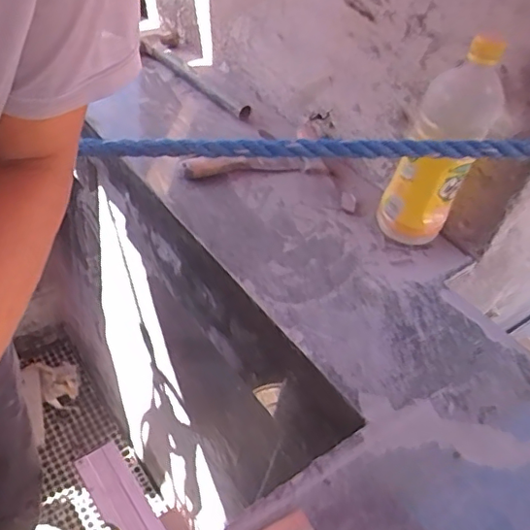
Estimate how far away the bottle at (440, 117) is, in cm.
64.5
